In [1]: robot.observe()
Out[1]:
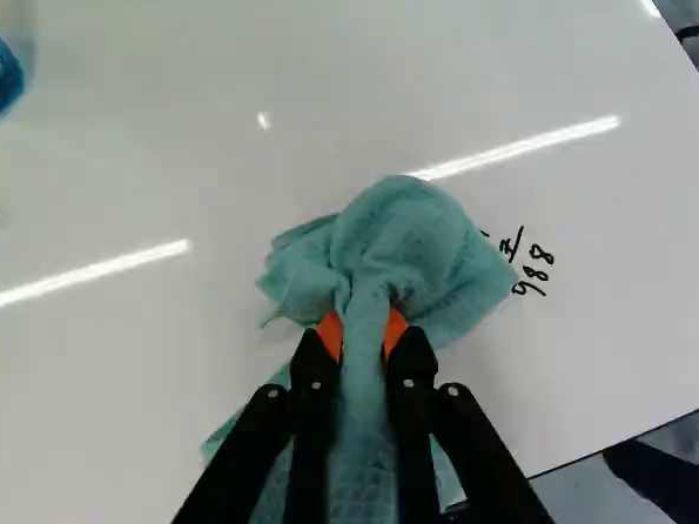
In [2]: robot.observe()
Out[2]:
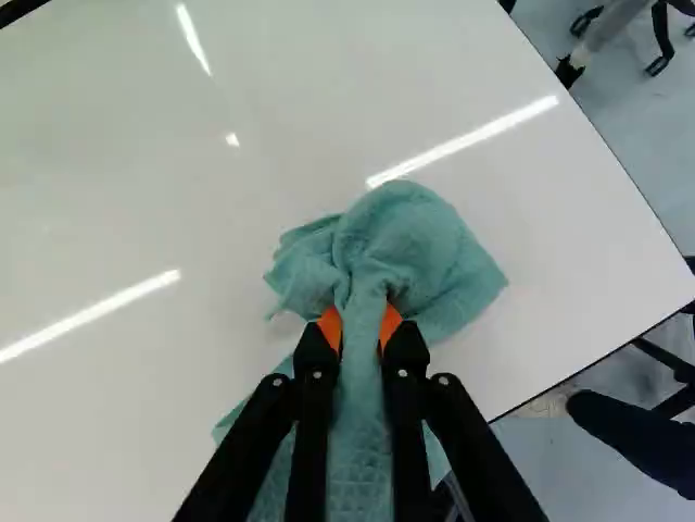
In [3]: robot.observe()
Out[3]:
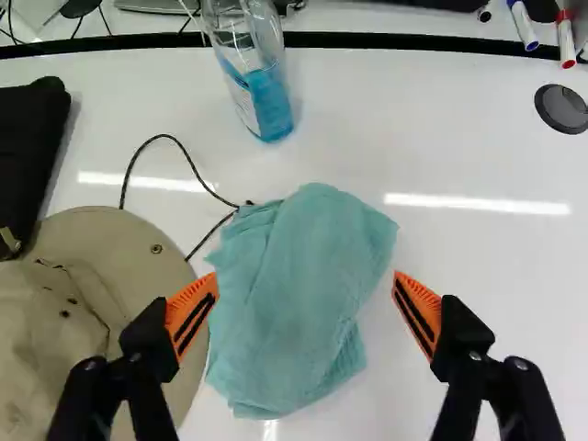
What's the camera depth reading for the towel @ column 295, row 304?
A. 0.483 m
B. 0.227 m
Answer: B. 0.227 m
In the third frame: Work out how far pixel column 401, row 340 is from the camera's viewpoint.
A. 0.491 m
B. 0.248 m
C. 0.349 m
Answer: B. 0.248 m
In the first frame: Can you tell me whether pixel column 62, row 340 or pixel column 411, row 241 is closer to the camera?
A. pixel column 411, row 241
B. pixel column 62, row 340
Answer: A. pixel column 411, row 241
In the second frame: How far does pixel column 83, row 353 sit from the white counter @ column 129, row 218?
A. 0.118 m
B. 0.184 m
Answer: A. 0.118 m
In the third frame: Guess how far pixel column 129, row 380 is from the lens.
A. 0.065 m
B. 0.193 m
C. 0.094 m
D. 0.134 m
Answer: C. 0.094 m
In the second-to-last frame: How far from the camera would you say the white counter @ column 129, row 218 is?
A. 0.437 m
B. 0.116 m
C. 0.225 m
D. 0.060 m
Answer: C. 0.225 m
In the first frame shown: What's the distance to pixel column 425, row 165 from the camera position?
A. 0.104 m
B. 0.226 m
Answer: B. 0.226 m
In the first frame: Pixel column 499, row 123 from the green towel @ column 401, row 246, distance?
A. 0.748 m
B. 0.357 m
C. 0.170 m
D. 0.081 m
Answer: C. 0.170 m
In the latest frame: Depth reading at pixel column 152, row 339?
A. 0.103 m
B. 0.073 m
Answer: A. 0.103 m
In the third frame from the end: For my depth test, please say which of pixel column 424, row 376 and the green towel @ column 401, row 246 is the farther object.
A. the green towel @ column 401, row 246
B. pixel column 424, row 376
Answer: A. the green towel @ column 401, row 246
